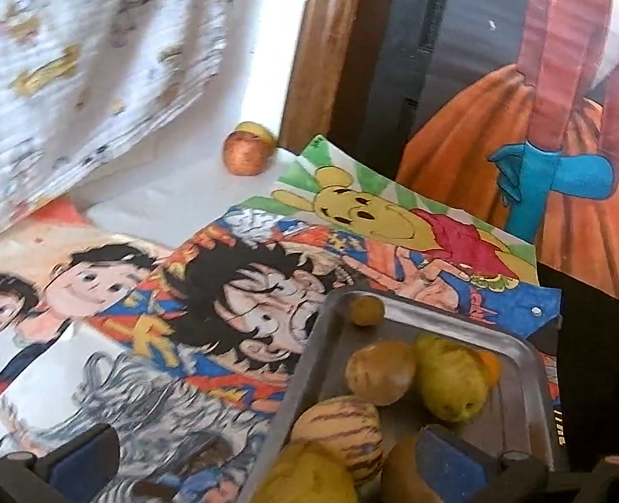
Comparing the striped melon located at (345, 429) and the yellow fruit located at (305, 502), the smaller distance from the camera belongs to the yellow fruit.
Measured from the camera, the spot at pixel (425, 133) is 854 mm away.
The distance from the camera to the spot at pixel (458, 492) comes out to 104 mm.
The camera is separated from the spot at pixel (543, 84) by 737 mm.
